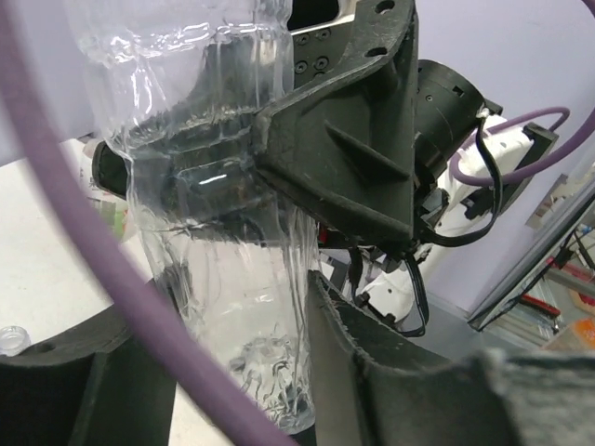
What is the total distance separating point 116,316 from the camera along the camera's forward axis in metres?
0.090

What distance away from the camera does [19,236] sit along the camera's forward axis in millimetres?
646

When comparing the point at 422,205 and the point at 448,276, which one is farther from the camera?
the point at 448,276

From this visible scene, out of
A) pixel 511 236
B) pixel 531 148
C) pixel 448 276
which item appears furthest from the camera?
pixel 448 276

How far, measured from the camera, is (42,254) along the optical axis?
0.634 metres

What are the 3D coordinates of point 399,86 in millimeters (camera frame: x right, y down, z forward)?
(37, -50, 152)

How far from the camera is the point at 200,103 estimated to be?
0.102 m

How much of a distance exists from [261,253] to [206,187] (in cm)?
2.6

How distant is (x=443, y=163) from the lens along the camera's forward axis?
0.249m

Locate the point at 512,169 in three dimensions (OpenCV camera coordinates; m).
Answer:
(0.220, -0.055, 0.434)

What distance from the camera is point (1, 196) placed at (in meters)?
0.703

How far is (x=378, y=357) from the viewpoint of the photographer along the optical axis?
0.071m

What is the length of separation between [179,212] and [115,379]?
0.048 m

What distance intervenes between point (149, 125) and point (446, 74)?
0.189m

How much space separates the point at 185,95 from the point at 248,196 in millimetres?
31

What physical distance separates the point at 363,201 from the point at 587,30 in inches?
29.98

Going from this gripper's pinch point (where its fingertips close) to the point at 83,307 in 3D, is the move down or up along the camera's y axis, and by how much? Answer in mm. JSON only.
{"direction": "down", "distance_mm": 110}

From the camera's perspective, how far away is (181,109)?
101mm

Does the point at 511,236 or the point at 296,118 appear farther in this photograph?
the point at 511,236

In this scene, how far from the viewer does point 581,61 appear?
701 millimetres

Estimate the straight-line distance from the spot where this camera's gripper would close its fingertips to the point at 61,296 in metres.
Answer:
0.565

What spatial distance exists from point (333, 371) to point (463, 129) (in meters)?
0.195

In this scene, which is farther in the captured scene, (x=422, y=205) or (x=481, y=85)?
(x=481, y=85)

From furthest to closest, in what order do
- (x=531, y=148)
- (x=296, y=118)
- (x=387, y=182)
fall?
1. (x=531, y=148)
2. (x=387, y=182)
3. (x=296, y=118)

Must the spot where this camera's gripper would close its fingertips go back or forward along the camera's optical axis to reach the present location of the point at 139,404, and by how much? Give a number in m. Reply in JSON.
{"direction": "back", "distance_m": 0.061}

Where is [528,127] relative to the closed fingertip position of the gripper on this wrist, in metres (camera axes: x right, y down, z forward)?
(0.251, -0.115, 0.278)

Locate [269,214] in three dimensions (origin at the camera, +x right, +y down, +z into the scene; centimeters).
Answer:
(-0.8, -0.2, 11.5)
